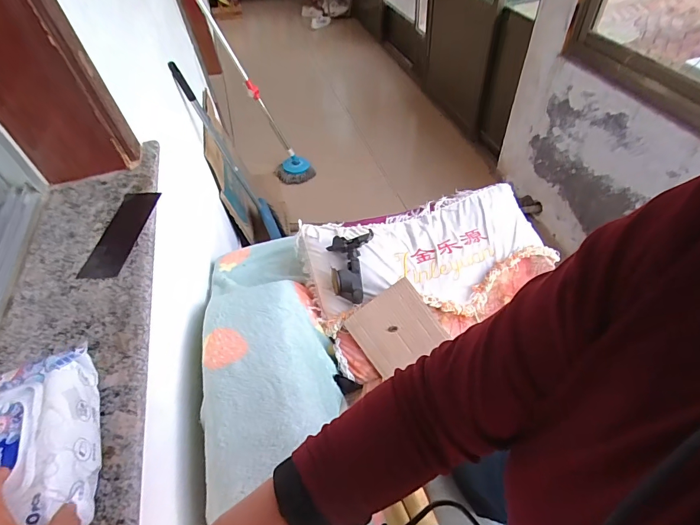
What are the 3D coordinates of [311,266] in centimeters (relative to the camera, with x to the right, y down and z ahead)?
(-9.1, 1.0, 89.4)

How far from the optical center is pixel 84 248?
1.771ft

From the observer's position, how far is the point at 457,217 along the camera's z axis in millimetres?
948

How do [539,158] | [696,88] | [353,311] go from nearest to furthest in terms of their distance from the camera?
[353,311] < [696,88] < [539,158]

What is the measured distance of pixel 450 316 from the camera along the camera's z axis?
79.7cm

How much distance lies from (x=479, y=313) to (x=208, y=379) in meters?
0.54

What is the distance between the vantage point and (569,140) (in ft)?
5.28

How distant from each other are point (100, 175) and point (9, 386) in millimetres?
425

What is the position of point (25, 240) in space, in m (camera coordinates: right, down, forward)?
(-0.478, -0.033, 0.560)

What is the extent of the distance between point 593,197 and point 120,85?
6.551 feet

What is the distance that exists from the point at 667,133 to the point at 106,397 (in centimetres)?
163.7

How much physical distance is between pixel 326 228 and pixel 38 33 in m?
0.58

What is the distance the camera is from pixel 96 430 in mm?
347

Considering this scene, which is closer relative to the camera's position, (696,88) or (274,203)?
(696,88)

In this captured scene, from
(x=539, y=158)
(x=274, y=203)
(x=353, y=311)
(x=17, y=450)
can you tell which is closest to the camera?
(x=17, y=450)

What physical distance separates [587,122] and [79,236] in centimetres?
171.4

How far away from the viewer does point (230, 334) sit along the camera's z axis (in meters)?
0.64

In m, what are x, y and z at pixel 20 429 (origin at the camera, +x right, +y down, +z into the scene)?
(-0.274, 0.139, 0.317)

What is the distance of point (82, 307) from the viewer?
1.545 ft

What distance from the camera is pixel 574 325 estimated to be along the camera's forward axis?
0.687 feet

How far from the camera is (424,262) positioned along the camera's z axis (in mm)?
858

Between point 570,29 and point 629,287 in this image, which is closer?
point 629,287

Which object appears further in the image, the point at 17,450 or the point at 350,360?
the point at 350,360
